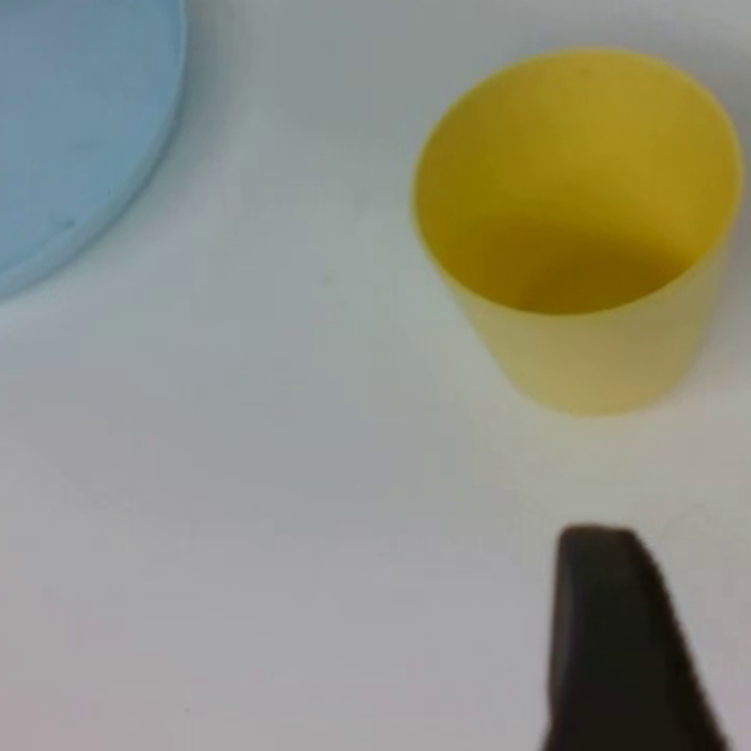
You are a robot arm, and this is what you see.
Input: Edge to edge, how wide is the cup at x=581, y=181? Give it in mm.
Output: 78mm
